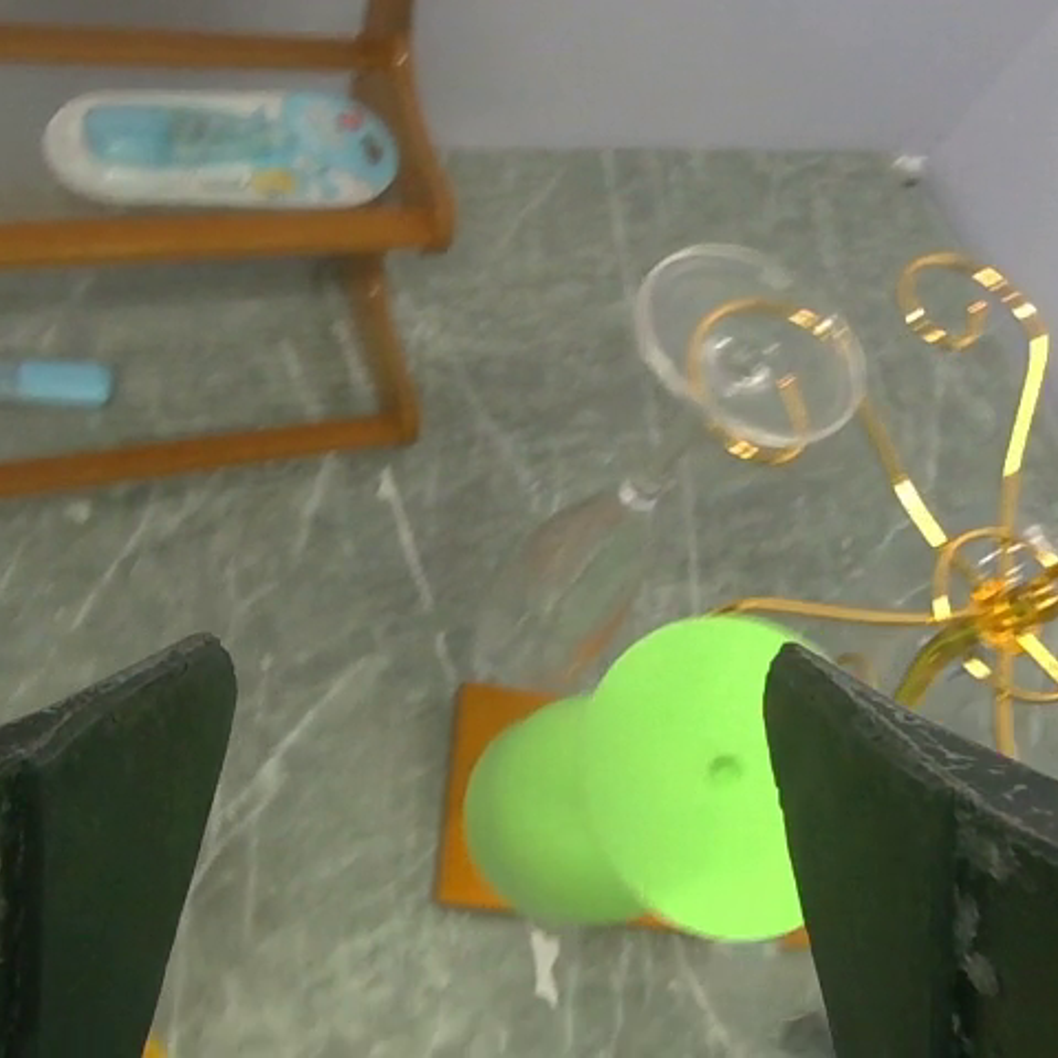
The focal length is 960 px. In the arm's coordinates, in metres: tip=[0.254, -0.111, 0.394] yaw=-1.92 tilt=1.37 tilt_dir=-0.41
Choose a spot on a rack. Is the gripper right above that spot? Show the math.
Rack: at (404, 221)
Where the gripper would land: (275, 902)
Gap right in the picture ≈ 0.009 m
Gap up in the picture ≈ 0.314 m
Picture right, in the arm's axes = (cos(yaw), sin(yaw)) = (cos(-1.92), sin(-1.92)) = (-0.342, -0.940)
Picture up, in the arm's axes = (-sin(yaw), cos(yaw)) = (0.940, -0.342)
Move = gap right × picture right + gap up × picture up = 0.009 × (-0.342, -0.940) + 0.314 × (0.940, -0.342) = (0.292, -0.116) m
New position = tip + move = (0.254, -0.111) + (0.292, -0.116) = (0.546, -0.227) m
Distance to move = √(0.292² + (-0.116)²) = 0.314 m
Lined up (within 0.02 m)? 0.314 ≥ 0.02, so no
